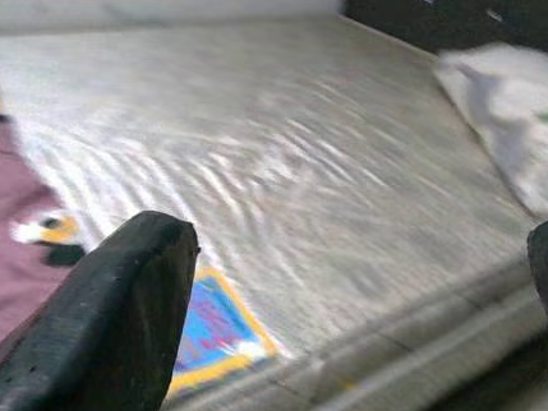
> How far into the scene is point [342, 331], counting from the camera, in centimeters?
59.7 cm
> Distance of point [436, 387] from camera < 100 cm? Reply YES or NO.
YES
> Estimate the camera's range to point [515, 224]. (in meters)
0.792 m
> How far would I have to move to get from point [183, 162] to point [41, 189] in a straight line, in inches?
8.8 in
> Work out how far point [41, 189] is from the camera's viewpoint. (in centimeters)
75.9 cm
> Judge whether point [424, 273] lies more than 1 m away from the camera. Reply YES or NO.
NO
